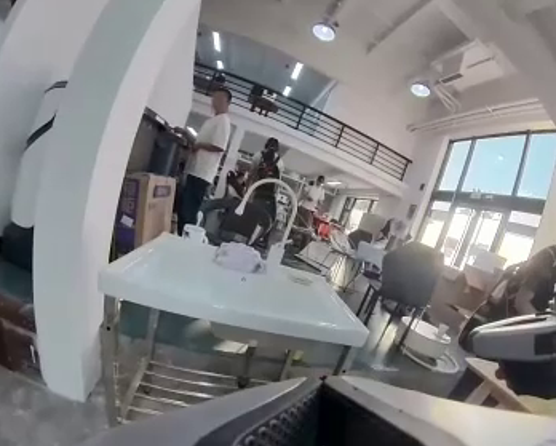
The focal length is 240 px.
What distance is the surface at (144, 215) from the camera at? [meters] About 1.22 m from the camera.
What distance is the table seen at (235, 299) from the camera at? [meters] About 0.62 m from the camera.
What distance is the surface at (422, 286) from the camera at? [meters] About 1.38 m from the camera.
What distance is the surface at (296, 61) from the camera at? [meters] About 6.10 m from the camera.
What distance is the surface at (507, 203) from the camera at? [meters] About 3.95 m from the camera.
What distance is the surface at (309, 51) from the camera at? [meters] About 5.85 m from the camera.
